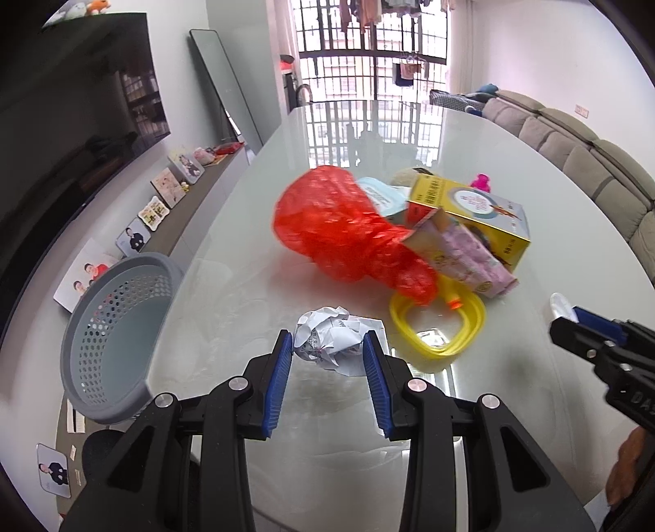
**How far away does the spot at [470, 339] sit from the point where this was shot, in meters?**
Around 0.166m.

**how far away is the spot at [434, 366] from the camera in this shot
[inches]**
It's 6.6in away.

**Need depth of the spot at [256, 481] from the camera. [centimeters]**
About 11.9cm.

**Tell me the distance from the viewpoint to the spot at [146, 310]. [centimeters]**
It's roughly 37.4cm from the lens.

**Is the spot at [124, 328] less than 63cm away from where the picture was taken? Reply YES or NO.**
YES

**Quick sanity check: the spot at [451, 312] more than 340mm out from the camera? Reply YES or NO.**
NO

